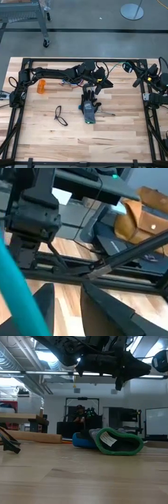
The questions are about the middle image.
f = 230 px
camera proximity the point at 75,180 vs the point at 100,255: The point at 100,255
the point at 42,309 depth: 7.1cm
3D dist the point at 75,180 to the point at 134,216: 78.1cm
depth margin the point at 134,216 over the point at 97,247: 82.4cm
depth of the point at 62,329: 37.0cm
